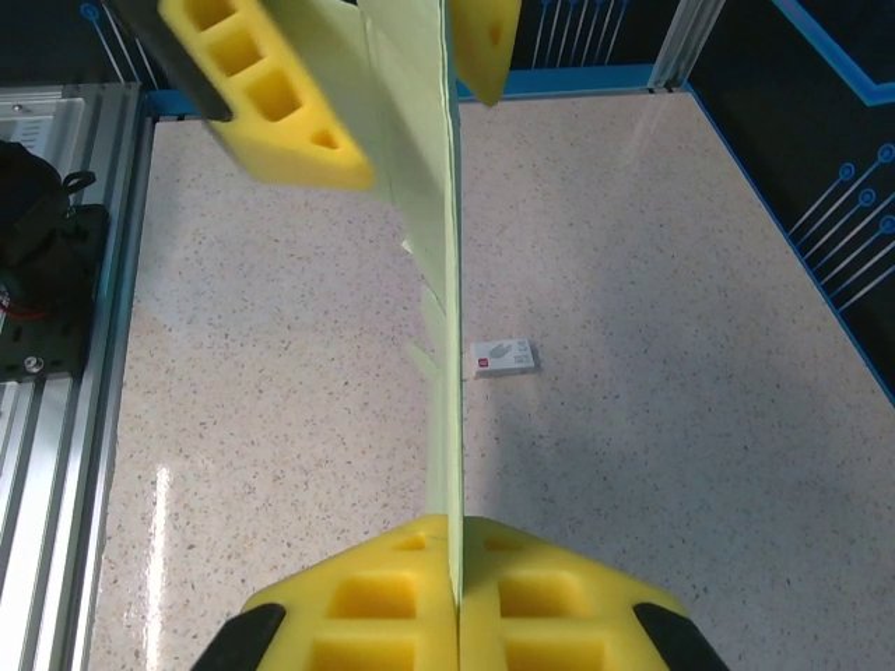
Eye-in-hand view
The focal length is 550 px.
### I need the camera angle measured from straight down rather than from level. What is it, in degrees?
approx. 32°

